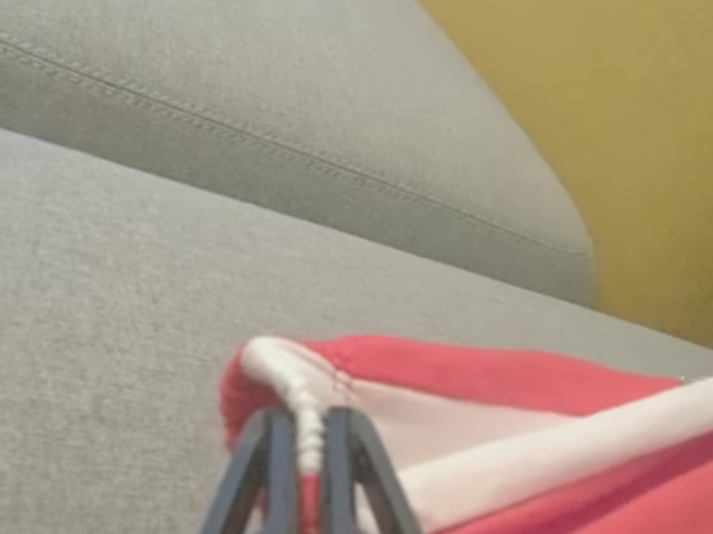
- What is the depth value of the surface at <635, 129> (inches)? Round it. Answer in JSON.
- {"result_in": 29}
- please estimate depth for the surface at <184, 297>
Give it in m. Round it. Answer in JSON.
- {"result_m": 0.25}
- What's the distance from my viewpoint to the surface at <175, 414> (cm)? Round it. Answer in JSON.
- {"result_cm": 20}
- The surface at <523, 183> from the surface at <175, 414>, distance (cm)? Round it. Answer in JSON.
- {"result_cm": 50}
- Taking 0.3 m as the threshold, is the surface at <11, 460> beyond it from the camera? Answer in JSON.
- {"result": false}
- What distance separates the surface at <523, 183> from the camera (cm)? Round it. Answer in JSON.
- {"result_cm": 65}
